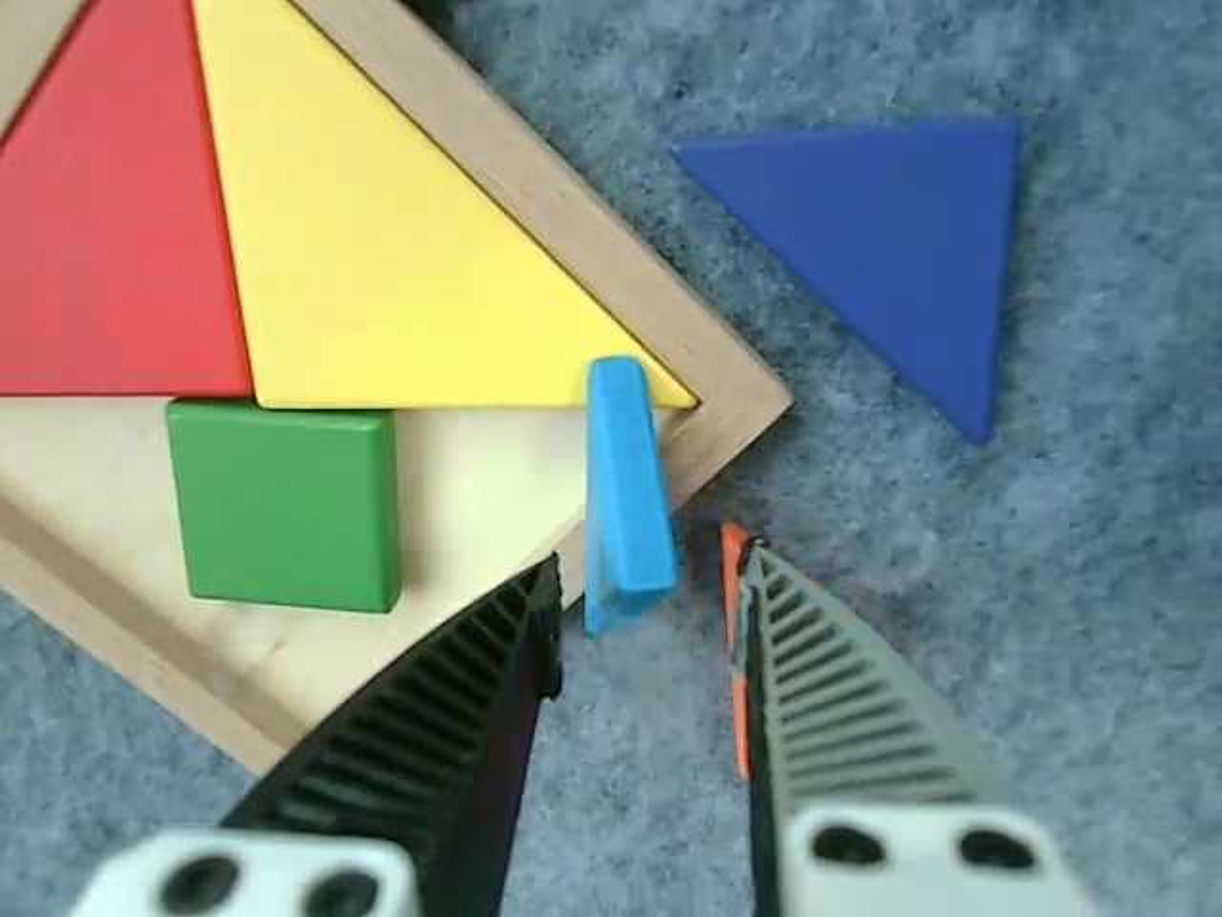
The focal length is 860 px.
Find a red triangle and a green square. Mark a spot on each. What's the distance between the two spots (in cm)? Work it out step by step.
Red triangle: at (96, 213), depth ≈ 12.9 cm
Green square: at (289, 501), depth ≈ 14.3 cm
Difference across the image ≈ 4.9 cm
Depth difference = 14.3 − 12.9 = 1.4 cm
Distance = √(difference across the image² + depth difference²) = √(4.9² + 1.4²) = 5.1 cm
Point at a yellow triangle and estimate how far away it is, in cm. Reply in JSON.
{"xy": [384, 230], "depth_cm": 12.6}
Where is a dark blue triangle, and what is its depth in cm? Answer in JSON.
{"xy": [888, 230], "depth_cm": 12.0}
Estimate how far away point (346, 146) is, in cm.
12.3
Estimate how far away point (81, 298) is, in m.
0.134
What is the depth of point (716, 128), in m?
0.127
